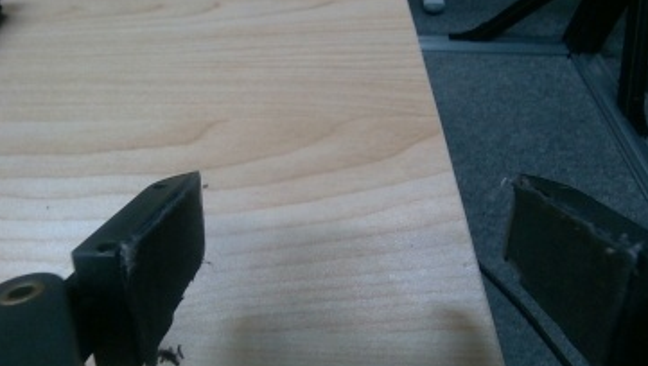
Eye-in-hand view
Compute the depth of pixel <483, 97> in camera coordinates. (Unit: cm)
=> 105.0 cm.
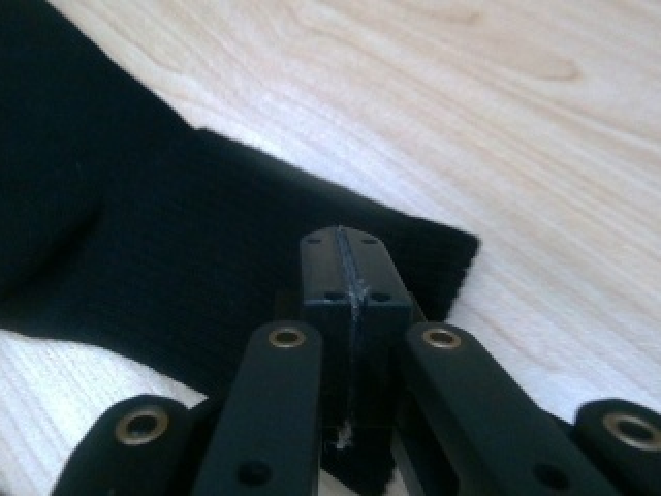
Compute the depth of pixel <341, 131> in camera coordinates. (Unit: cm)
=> 15.3 cm.
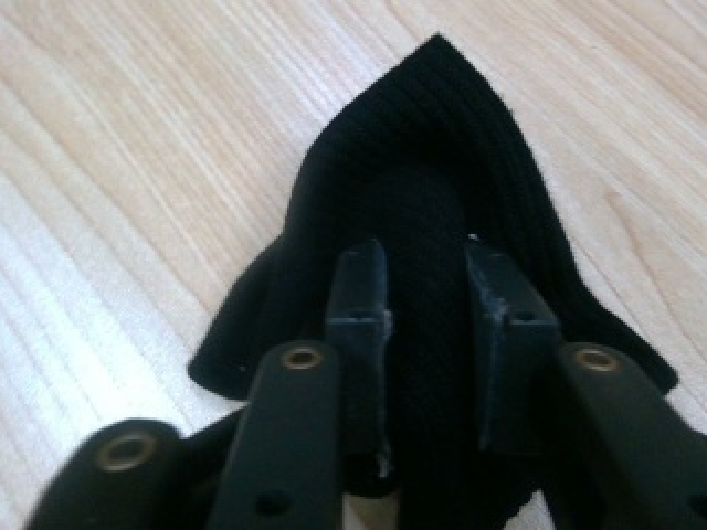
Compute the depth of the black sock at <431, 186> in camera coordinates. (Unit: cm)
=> 9.2 cm.
